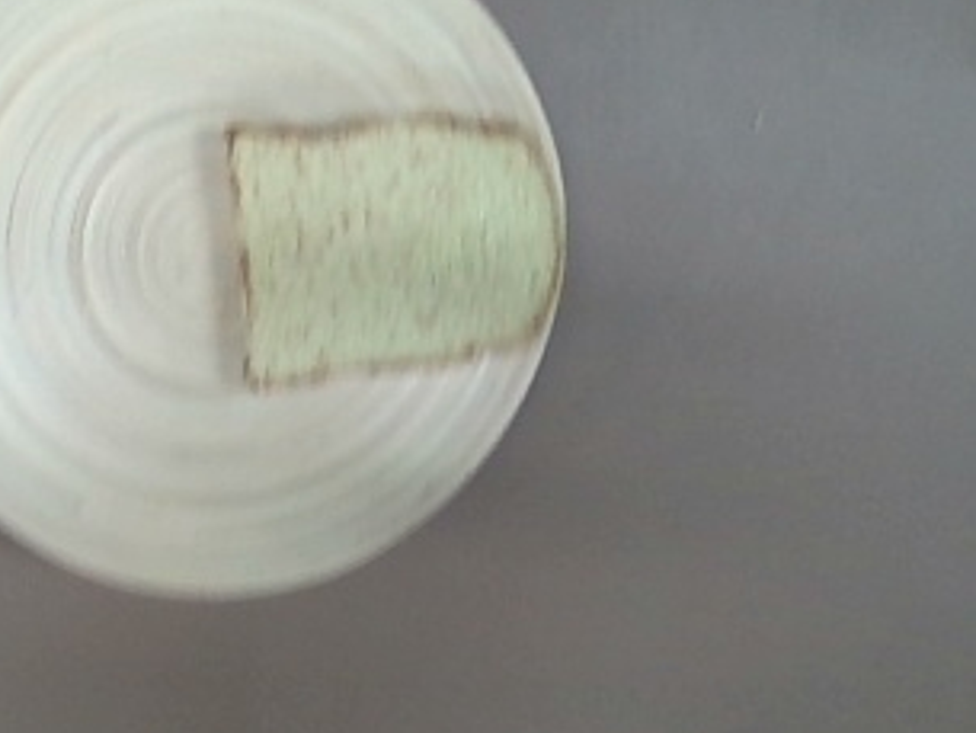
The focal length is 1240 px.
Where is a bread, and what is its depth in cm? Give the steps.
Pixel: (401, 238)
Endpoints: (242, 258), (561, 233)
Apparent size = sqrt((561 - 242)^2 + (258 - 233)^2) = 320 px
Physical size ≈ 13.9 cm
Distance = focal length * physical size / apparent size = 1240 * 13.9 / 320 = 53.9 cm
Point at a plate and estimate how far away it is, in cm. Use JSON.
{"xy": [52, 280], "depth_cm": 54.4}
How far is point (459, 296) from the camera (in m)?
0.548
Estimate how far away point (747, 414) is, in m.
0.657
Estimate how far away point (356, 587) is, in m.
0.633
